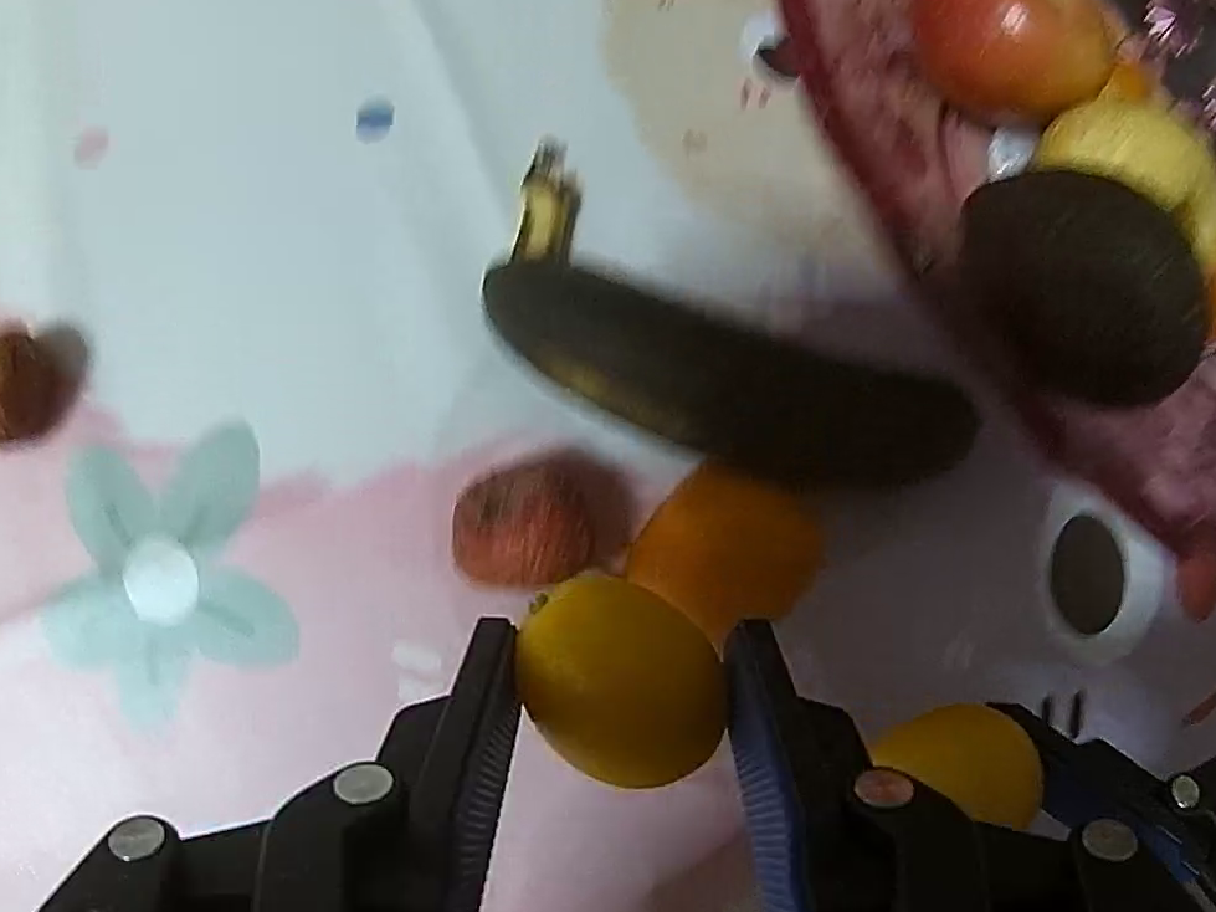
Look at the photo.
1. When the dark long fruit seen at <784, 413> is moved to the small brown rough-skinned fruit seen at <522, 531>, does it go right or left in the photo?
Left
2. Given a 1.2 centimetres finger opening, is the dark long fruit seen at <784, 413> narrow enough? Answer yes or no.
No
